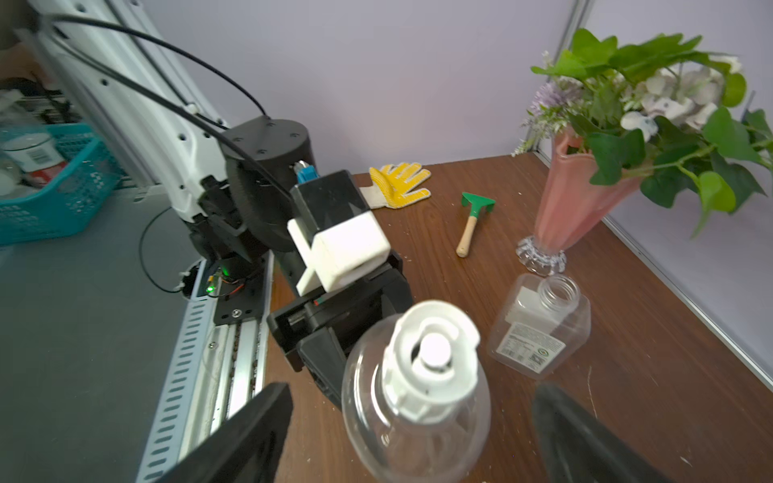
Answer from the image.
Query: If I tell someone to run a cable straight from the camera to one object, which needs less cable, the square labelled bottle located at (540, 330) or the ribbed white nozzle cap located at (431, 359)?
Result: The ribbed white nozzle cap
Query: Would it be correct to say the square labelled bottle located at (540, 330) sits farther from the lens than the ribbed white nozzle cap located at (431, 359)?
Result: Yes
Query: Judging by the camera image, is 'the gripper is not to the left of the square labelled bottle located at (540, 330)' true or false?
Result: False
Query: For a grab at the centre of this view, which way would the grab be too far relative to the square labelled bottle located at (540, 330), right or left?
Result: Left
